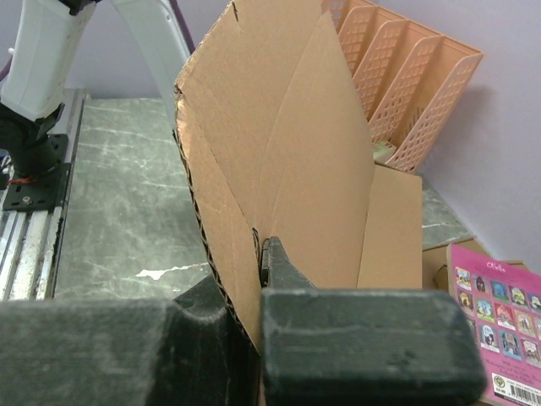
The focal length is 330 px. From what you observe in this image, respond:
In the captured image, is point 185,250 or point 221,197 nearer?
point 221,197

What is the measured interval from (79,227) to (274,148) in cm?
48.4

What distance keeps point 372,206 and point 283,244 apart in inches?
8.81

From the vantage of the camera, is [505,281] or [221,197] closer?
[221,197]

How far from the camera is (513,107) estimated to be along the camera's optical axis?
562mm

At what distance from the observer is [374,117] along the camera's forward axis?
25.09 inches

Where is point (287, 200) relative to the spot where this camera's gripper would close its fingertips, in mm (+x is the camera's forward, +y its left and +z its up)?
(8, -8, 17)

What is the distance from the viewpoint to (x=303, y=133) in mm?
188

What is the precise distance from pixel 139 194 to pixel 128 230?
0.262 feet

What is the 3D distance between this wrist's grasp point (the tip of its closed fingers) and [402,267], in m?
0.206

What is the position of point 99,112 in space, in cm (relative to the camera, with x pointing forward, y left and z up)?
(74.0, 39.9, 19.9)

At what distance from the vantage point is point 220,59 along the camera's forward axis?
0.110 metres

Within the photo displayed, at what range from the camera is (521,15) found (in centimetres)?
53.2

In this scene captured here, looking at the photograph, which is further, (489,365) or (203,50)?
(489,365)

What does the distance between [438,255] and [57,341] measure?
0.549 m

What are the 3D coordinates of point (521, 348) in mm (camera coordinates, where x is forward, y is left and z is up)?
(371, -277, -167)

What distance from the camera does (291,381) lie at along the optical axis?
0.029 meters

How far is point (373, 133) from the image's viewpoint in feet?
2.215

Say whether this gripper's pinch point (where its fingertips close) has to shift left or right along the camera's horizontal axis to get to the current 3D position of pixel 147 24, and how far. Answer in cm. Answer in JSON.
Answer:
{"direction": "left", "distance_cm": 14.2}

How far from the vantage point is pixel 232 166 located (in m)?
0.110

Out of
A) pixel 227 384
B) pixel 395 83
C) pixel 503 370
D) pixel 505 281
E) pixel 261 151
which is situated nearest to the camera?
pixel 227 384

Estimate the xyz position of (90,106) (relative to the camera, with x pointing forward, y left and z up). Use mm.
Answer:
(750, 423, 213)

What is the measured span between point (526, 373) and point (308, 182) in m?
0.356

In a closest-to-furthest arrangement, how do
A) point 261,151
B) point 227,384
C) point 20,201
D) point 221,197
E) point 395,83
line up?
point 227,384, point 221,197, point 261,151, point 20,201, point 395,83

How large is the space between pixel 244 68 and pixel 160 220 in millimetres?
468

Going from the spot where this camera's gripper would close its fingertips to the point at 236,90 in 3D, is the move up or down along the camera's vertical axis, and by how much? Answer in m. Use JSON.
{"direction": "up", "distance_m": 0.056}

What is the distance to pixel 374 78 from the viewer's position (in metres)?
0.693
